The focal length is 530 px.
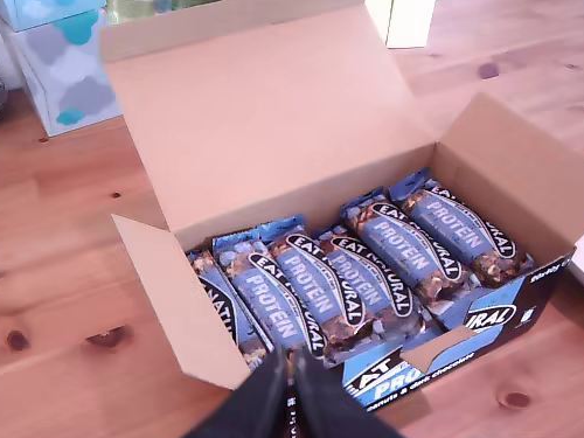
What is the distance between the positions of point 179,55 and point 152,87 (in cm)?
3.5

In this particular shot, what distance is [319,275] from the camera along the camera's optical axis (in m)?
0.38

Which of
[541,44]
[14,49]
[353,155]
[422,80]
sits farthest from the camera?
[541,44]

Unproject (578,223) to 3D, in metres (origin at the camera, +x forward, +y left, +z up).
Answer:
(0.359, -0.189, -0.003)

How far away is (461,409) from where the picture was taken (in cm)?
36.6

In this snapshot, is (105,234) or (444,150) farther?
(105,234)

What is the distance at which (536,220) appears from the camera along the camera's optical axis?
1.243ft

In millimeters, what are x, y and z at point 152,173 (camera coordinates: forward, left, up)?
(374, 99, 32)

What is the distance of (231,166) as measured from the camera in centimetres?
39.1

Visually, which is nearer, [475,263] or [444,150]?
[475,263]

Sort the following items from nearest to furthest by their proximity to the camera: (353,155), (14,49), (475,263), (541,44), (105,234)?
(475,263)
(353,155)
(105,234)
(14,49)
(541,44)

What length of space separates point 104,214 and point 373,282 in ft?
0.93

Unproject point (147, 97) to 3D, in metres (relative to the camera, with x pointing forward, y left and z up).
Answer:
(0.392, 0.106, 0.089)

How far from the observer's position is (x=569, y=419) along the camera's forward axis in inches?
14.24

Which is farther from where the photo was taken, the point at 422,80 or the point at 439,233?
the point at 422,80

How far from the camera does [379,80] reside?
1.477 feet

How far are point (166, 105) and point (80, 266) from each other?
0.17 m

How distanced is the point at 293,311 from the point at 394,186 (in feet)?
0.54

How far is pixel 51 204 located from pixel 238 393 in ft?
1.57

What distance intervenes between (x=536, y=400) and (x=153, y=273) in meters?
0.28

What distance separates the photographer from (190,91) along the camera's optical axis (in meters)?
0.40

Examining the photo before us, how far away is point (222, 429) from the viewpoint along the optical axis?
0.09 meters

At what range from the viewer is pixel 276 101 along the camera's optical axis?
41.8 centimetres
